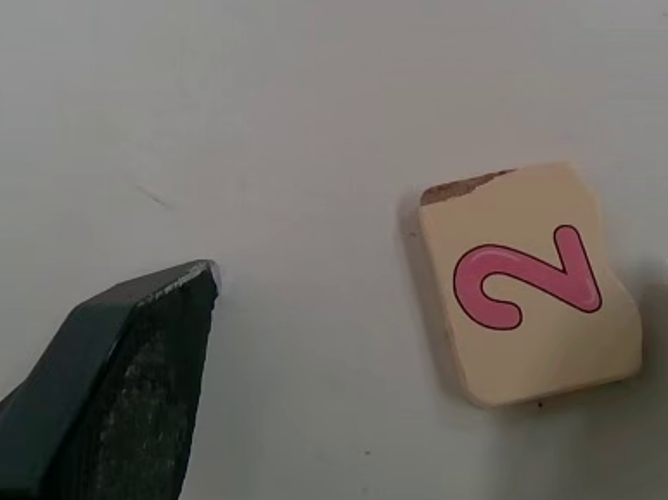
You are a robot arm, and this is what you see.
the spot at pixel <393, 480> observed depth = 94 mm.
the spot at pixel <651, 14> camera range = 123 mm.
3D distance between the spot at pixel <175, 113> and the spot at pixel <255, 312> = 39 mm.
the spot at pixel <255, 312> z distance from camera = 104 mm.
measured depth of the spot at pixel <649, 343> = 99 mm.
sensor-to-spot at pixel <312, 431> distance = 97 mm.
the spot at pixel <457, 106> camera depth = 116 mm.
